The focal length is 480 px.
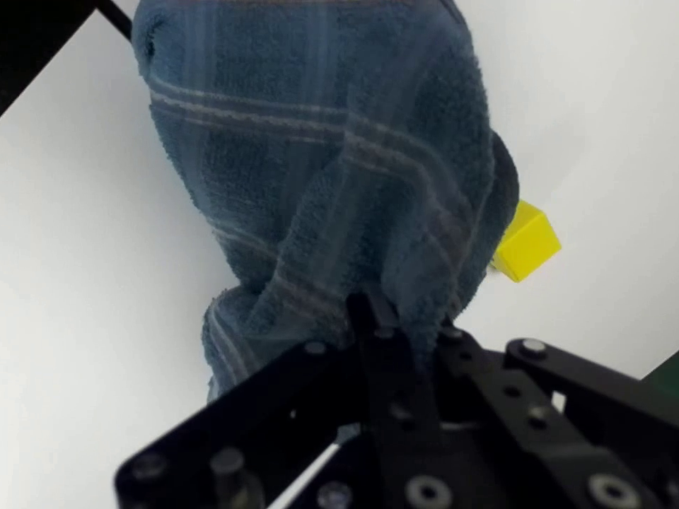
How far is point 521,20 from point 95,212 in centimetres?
34.2

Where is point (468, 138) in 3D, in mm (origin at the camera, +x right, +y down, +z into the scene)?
(36, -32, 139)

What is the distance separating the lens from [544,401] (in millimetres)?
96

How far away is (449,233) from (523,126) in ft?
1.057

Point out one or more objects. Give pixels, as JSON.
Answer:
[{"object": "cloth", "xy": [310, 141]}]

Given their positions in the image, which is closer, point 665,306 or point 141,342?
point 141,342

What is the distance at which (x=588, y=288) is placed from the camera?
55.2 cm

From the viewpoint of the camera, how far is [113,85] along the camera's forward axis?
29.8cm

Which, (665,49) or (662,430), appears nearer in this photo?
(662,430)

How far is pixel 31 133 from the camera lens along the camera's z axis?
0.293 meters

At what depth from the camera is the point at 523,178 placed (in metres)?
0.446

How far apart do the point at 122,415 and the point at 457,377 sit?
396 millimetres

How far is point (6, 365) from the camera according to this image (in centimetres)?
35.9

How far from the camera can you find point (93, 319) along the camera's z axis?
14.41 inches

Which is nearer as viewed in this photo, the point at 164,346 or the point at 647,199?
the point at 164,346

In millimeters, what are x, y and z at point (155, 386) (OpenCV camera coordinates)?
(-163, 117, 415)

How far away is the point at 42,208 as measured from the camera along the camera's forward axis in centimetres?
31.5

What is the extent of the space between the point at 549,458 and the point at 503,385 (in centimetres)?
2.2
